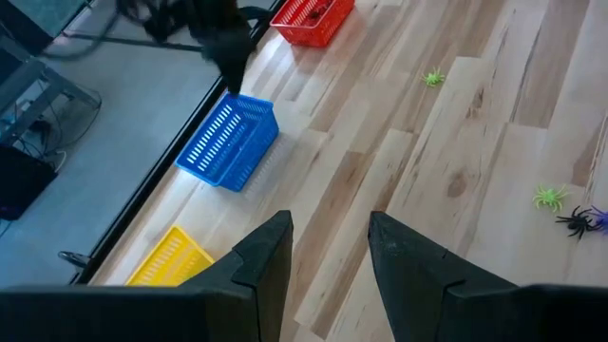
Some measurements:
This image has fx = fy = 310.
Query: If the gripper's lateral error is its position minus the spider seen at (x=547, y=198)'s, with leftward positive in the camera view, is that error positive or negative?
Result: Positive.
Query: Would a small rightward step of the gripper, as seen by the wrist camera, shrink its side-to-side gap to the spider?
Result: Yes.
